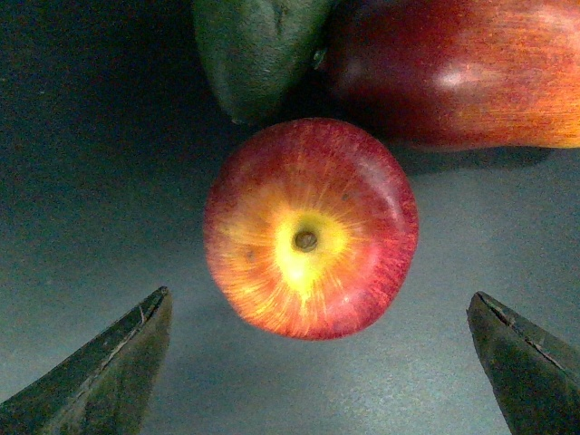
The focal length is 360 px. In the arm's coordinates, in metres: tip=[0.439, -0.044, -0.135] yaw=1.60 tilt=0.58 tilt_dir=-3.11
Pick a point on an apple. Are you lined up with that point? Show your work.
Apple: at (310, 229)
Where the gripper would land: (315, 296)
Error right in the image: about -0.002 m
Error up in the image: about 0.021 m
Image right, in the arm's axes = (cos(yaw), sin(yaw)) = (cos(1.60), sin(1.60)) = (-0.029, 1.000)
Image up, in the arm's axes = (-sin(yaw), cos(yaw)) = (-1.000, -0.029)
Move = error right * image right + error up * image up = -0.002 * (-0.029, 1.000) + 0.021 * (-1.000, -0.029) = (-0.021, -0.003) m
New position = tip + move = (0.439, -0.044) + (-0.021, -0.003) = (0.418, -0.047) m
Distance to move = sqrt((-0.021)^2 + (-0.003)^2) = 0.021 m
Lined up (within 0.02 m)? 0.021 >= 0.02, so no
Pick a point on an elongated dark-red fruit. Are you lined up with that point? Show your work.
Elongated dark-red fruit: at (462, 73)
Where the gripper would land: (315, 296)
Error right in the image: about 0.046 m
Error up in the image: about 0.072 m
Image right, in the arm's axes = (cos(yaw), sin(yaw)) = (cos(1.60), sin(1.60)) = (-0.029, 1.000)
Image up, in the arm's axes = (-sin(yaw), cos(yaw)) = (-1.000, -0.029)
Move = error right * image right + error up * image up = 0.046 * (-0.029, 1.000) + 0.072 * (-1.000, -0.029) = (-0.073, 0.044) m
New position = tip + move = (0.439, -0.044) + (-0.073, 0.044) = (0.366, 0.000) m
Distance to move = sqrt((-0.073)^2 + 0.044^2) = 0.085 m
Lined up (within 0.02 m)? 0.085 >= 0.02, so no
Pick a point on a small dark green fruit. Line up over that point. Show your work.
Small dark green fruit: at (258, 54)
Where the gripper would land: (315, 296)
Error right in the image: about -0.021 m
Error up in the image: about 0.083 m
Image right, in the arm's axes = (cos(yaw), sin(yaw)) = (cos(1.60), sin(1.60)) = (-0.029, 1.000)
Image up, in the arm's axes = (-sin(yaw), cos(yaw)) = (-1.000, -0.029)
Move = error right * image right + error up * image up = -0.021 * (-0.029, 1.000) + 0.083 * (-1.000, -0.029) = (-0.082, -0.023) m
New position = tip + move = (0.439, -0.044) + (-0.082, -0.023) = (0.357, -0.067) m
Distance to move = sqrt((-0.082)^2 + (-0.023)^2) = 0.085 m
Lined up before the move (within 0.02 m)? 0.085 >= 0.02, so no
